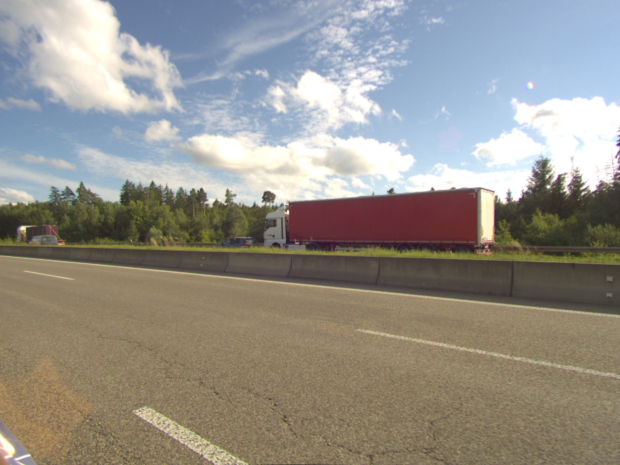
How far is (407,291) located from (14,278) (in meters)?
14.5

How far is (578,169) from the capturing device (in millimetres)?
65224

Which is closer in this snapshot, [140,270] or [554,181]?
[140,270]

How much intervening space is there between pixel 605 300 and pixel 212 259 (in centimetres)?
1314

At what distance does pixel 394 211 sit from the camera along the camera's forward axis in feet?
77.0

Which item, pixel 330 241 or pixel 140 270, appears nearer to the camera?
pixel 140 270

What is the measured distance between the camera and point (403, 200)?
23096 millimetres

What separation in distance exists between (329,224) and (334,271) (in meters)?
14.3

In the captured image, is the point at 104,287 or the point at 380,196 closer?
the point at 104,287

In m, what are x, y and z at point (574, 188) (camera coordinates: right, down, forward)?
(43.25, -7.09, 64.58)

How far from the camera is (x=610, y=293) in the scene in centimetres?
791

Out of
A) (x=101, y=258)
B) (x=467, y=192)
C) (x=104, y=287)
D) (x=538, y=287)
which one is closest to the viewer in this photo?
(x=538, y=287)

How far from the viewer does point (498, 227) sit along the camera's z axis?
19.8 meters

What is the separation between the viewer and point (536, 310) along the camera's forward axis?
7.40 metres

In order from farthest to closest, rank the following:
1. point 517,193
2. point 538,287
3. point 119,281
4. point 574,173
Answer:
1. point 574,173
2. point 517,193
3. point 119,281
4. point 538,287

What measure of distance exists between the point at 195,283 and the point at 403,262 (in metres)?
6.52

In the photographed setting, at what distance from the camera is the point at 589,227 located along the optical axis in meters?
47.8

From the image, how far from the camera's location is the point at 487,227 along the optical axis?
66.2ft

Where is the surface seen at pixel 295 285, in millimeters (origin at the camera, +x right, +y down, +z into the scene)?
(-422, 1520, 11443)

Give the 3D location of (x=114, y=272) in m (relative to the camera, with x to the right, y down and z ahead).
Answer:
(-8.47, 1.68, 16.54)

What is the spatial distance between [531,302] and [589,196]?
70212 millimetres

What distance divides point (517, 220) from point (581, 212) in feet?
145

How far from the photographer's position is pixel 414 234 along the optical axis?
22740 mm
